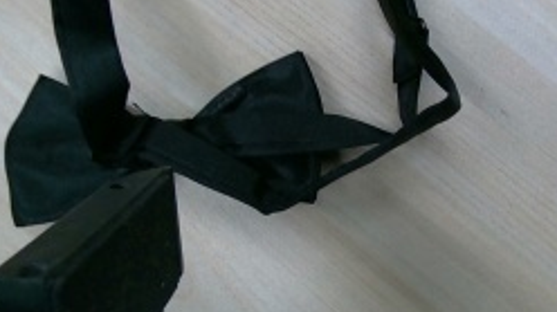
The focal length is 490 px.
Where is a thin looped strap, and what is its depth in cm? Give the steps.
Location: (252, 147)
Edges: (60, 57), (428, 40)
Apparent size = √((428 - 60)² + (57 - 40)²) = 368 px
True size ≈ 10.8 cm
Depth = focal length · true size / apparent size = 490 · 10.8 / 368 = 14.4 cm
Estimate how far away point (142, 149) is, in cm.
13.9
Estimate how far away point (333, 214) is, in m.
0.16
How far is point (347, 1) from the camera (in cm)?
16.6
